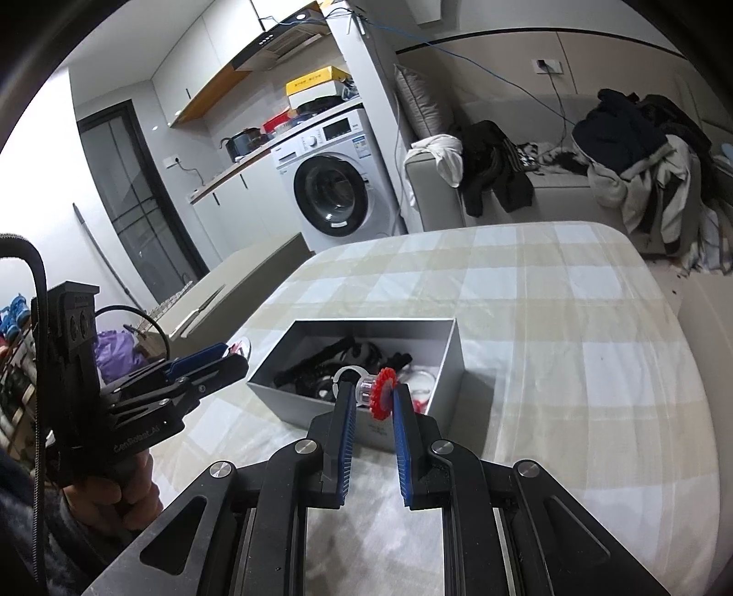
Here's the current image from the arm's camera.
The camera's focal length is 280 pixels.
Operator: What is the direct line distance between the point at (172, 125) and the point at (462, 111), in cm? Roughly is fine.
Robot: 240 cm or so.
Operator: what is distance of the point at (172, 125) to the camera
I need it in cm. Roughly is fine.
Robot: Close to 157 cm.
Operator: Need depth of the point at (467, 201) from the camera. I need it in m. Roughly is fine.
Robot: Its depth is about 0.99 m.
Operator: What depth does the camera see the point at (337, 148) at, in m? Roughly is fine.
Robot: 1.22 m.
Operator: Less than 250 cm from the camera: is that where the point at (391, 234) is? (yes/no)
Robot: Yes.
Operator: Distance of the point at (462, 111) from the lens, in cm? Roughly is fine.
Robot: Approximately 123 cm.
